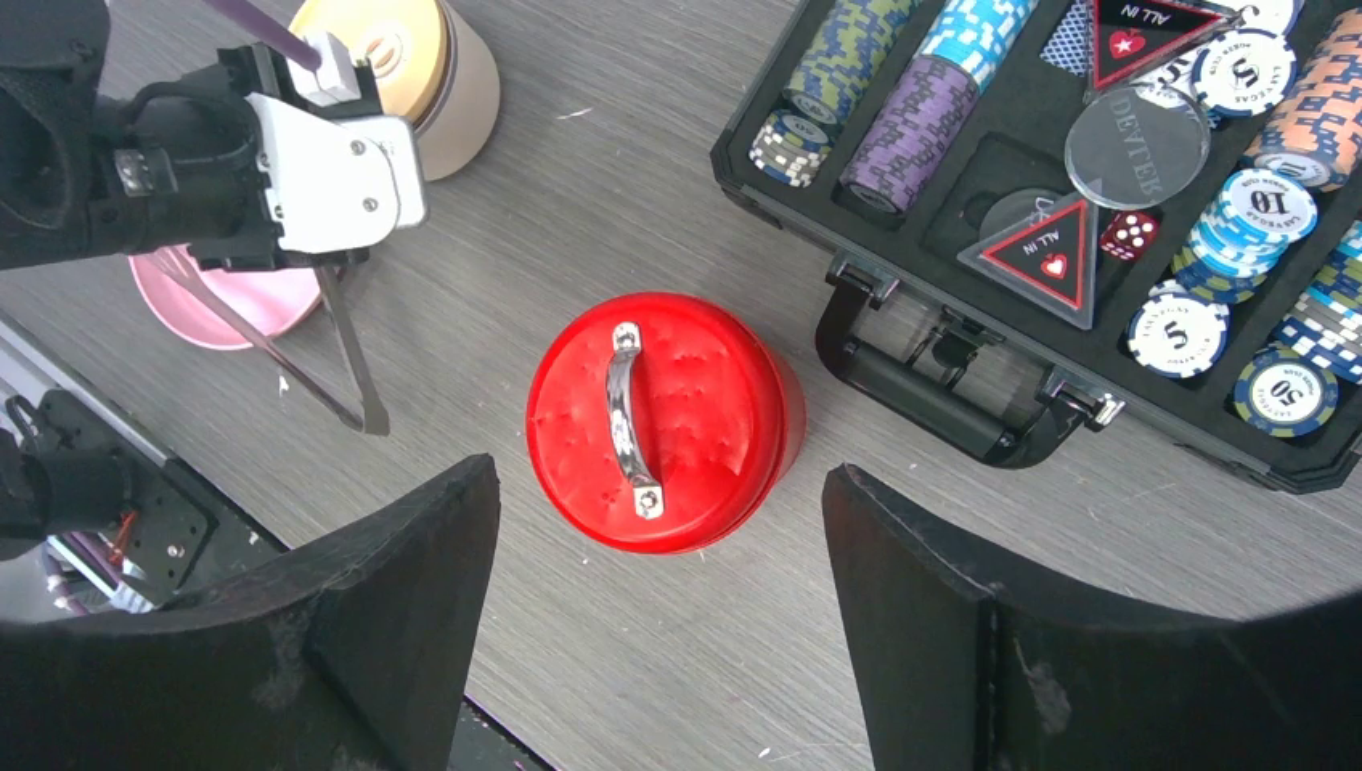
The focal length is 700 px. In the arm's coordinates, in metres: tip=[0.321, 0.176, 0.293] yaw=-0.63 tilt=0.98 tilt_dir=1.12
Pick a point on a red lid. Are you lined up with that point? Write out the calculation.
Red lid: pixel (707, 394)
Spot straight below the gripper: (740, 465)
Gap right in the picture ≈ -0.012 m
Gap up in the picture ≈ 0.027 m
Picture right, in the arm's axes = (cos(yaw), sin(yaw)) = (cos(-0.63), sin(-0.63)) = (0.808, -0.589)
Picture up, in the arm's axes = (-sin(yaw), cos(yaw)) = (0.589, 0.808)
Move = gap right * picture right + gap up * picture up = -0.012 * (0.808, -0.589) + 0.027 * (0.589, 0.808) = (0.006, 0.029) m
Goal = tip + move = (0.321, 0.176) + (0.006, 0.029) = (0.327, 0.205) m
Distance to move = sqrt(0.006^2 + 0.029^2) = 0.030 m
Lined up (within 0.02 m)? 0.030 >= 0.02, so no
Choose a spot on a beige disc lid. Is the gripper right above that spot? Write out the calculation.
Beige disc lid: pixel (394, 32)
Spot straight below the gripper: (740, 465)
Gap right in the picture ≈ -0.217 m
Gap up in the picture ≈ 0.253 m
Picture right, in the arm's axes = (cos(yaw), sin(yaw)) = (cos(-0.63), sin(-0.63)) = (0.808, -0.589)
Picture up, in the arm's axes = (-sin(yaw), cos(yaw)) = (0.589, 0.808)
Move = gap right * picture right + gap up * picture up = -0.217 * (0.808, -0.589) + 0.253 * (0.589, 0.808) = (-0.026, 0.332) m
Goal = tip + move = (0.321, 0.176) + (-0.026, 0.332) = (0.295, 0.508) m
Distance to move = sqrt((-0.026)^2 + 0.332^2) = 0.333 m
Lined up (within 0.02 m)? 0.333 >= 0.02, so no
